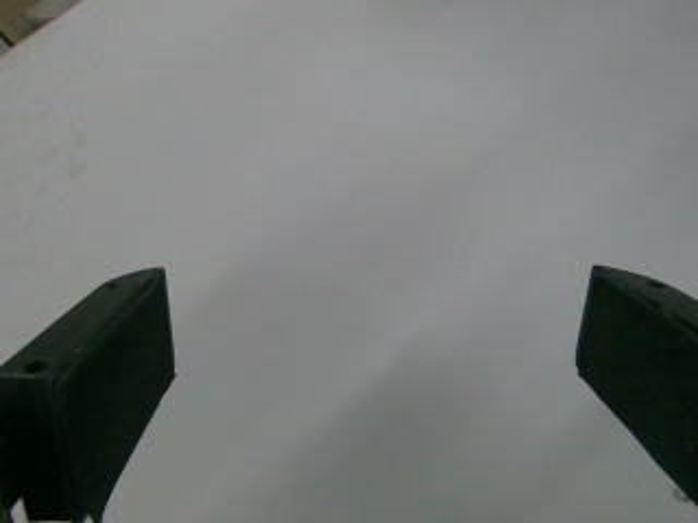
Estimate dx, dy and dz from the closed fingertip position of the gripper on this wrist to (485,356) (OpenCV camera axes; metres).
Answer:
(0.038, 0.021, 0.031)

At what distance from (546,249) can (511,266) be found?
1.2 centimetres

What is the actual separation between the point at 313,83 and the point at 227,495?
0.590 ft

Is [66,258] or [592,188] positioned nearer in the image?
[592,188]

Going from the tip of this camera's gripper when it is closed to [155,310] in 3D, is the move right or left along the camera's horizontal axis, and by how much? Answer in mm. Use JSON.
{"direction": "left", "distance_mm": 40}

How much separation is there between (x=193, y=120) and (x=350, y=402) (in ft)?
0.552

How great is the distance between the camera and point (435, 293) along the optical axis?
15.9 centimetres

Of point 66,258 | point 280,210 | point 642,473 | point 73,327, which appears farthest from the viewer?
point 66,258

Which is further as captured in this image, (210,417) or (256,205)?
(256,205)

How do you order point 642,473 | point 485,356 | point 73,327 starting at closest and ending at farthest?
point 73,327 < point 642,473 < point 485,356

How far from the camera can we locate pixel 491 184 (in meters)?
0.174

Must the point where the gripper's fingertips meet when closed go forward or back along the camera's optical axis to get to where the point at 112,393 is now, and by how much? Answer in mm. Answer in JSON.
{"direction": "back", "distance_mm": 41}

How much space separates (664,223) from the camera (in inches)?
5.93

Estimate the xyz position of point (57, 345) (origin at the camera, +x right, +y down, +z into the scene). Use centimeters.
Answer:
(-4.2, 1.2, 6.6)

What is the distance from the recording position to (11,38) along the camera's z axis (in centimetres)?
111.3

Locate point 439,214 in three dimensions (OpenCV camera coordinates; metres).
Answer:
(0.032, -0.017, 0.173)

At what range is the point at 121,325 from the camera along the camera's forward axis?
2.94 inches

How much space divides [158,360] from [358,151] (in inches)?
5.25

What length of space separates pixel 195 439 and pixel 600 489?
0.395ft

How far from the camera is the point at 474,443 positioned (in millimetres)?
134

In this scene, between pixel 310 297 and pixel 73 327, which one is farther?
pixel 310 297

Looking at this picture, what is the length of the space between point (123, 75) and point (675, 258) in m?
0.293

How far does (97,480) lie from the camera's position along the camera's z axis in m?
0.068

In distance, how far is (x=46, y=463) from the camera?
0.061 m

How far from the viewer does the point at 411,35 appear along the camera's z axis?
22.4cm

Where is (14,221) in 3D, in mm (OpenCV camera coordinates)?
(-178, -21, 240)

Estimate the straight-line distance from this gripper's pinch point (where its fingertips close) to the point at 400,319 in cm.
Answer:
4.7
